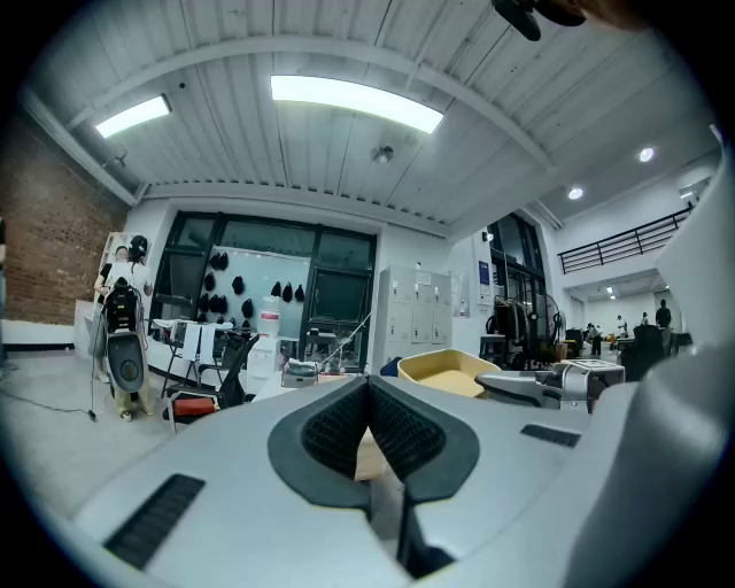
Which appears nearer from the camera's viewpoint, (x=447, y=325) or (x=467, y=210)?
(x=447, y=325)

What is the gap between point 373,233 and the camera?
12.377ft

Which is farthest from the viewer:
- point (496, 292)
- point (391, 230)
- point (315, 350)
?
point (496, 292)

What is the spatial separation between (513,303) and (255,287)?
5960mm

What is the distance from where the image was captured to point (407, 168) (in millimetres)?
2354

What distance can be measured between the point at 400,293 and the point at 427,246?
5.705ft

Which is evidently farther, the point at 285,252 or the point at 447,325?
the point at 285,252

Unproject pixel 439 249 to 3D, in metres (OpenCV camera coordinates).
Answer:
(1.610, -1.008, 3.782)

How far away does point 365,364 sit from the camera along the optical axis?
10.161ft

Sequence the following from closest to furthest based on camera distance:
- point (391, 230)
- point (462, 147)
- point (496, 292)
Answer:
point (462, 147) → point (391, 230) → point (496, 292)

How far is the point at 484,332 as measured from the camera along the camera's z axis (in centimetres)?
374.2

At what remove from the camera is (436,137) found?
1723 mm

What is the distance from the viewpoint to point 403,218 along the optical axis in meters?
3.52

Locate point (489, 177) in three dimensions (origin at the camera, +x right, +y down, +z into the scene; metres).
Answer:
(1.954, -1.888, 2.174)

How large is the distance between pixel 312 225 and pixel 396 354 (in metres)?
3.04

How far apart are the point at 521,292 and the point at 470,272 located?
3216 millimetres

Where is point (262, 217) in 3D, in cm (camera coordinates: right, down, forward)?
(-231.1, -164.0, 323.1)

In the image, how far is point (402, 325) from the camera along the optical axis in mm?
2533

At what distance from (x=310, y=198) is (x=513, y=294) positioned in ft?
21.62

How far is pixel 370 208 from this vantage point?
3331mm

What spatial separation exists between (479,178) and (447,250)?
5.930ft

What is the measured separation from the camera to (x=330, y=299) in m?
3.39

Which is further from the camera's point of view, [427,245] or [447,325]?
[427,245]
